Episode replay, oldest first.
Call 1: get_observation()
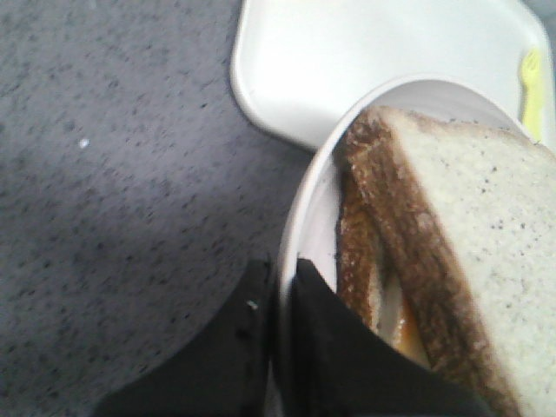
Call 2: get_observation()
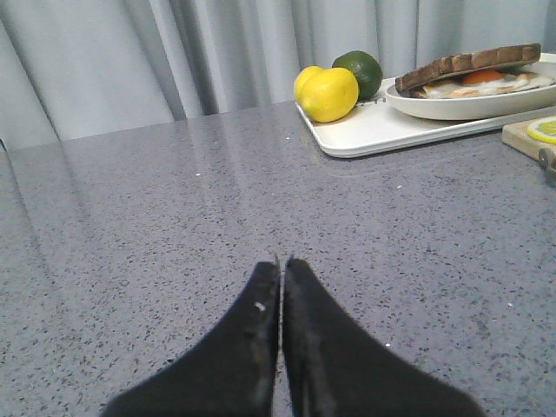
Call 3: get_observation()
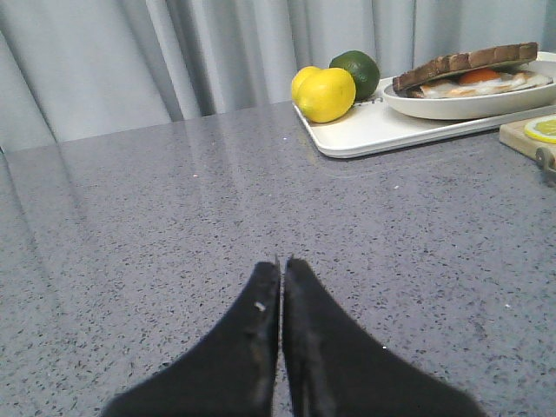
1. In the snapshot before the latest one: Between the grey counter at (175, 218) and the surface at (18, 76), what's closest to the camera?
the grey counter at (175, 218)
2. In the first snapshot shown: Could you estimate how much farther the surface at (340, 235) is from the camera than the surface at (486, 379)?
approximately 42mm
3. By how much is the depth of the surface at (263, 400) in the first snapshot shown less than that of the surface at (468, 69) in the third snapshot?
389mm
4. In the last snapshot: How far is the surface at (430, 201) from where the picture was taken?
approximately 312mm
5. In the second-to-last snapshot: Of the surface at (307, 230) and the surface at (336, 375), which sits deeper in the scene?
the surface at (307, 230)
